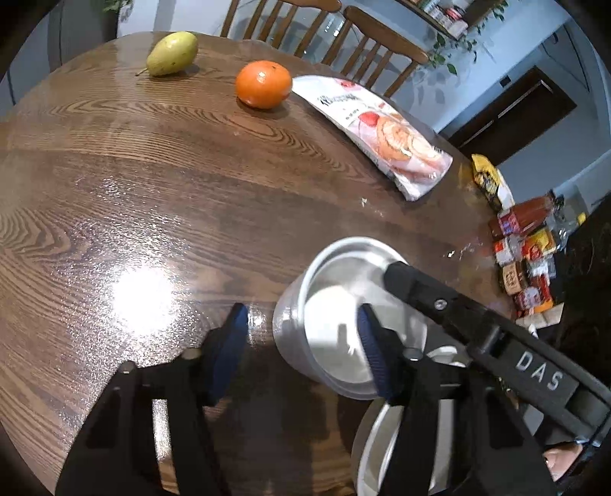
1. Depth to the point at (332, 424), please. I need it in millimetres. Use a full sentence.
From where the picture was taken, the point at (332, 424) is about 135 millimetres away.
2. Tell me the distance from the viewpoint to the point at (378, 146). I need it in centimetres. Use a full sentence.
Seen from the camera, the point at (378, 146) lies at a depth of 22.9 centimetres.
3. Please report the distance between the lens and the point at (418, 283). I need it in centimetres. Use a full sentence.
Seen from the camera, the point at (418, 283) lies at a depth of 10.6 centimetres.
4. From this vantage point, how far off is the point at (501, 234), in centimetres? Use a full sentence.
From where the picture was taken, the point at (501, 234) is about 36.3 centimetres away.
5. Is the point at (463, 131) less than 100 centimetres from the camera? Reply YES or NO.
NO
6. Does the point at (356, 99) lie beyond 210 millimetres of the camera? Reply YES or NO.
YES
